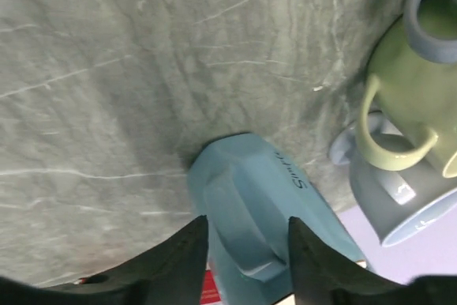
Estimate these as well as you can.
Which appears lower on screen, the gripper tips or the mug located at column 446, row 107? In the photo, the gripper tips appear lower than the mug located at column 446, row 107.
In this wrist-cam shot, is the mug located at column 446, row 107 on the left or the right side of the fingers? Right, judging by the image.
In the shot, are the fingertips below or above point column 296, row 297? In the shot, the fingertips are above point column 296, row 297.
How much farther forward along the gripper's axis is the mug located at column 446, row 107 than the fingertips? 0.061 metres from the fingertips.
